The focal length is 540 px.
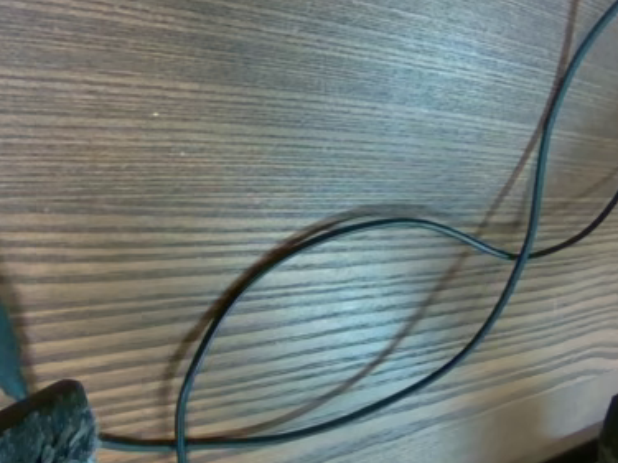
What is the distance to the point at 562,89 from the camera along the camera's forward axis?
9.53 inches

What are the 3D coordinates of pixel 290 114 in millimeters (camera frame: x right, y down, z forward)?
(-6, -41, 186)

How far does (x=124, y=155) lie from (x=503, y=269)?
0.20 m

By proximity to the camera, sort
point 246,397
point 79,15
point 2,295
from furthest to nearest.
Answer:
point 246,397 > point 2,295 > point 79,15

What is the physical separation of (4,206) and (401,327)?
0.18m

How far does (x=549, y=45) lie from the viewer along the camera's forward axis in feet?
0.75

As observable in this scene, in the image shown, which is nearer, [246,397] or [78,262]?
[78,262]

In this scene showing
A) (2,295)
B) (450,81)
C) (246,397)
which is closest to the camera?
(2,295)

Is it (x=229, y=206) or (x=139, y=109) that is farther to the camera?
(x=229, y=206)

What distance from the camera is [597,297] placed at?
1.132 ft

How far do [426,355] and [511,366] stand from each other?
83 mm

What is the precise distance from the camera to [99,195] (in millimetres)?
169

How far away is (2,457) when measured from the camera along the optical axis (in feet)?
0.25

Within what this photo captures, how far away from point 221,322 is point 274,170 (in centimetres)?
6.2

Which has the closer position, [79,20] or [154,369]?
[79,20]

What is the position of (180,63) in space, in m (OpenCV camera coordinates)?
(-0.038, -0.050, 0.163)

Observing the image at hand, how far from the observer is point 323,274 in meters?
0.23

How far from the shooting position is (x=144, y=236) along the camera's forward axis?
0.18m

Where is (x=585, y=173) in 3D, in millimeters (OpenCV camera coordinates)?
(152, -32, 280)

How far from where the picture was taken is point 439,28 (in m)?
0.20

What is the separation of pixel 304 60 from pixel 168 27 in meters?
0.04

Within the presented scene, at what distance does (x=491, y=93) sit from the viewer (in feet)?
0.74

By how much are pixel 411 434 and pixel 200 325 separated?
16.4cm
